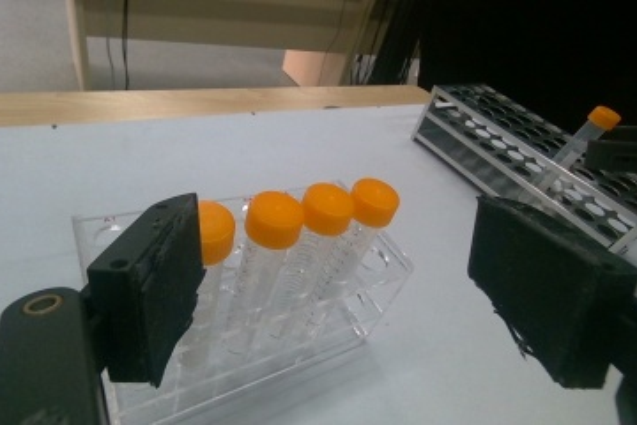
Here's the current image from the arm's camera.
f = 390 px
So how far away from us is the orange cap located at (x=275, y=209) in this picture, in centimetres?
About 13.9 centimetres.
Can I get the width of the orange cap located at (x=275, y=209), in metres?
Around 0.019 metres across.
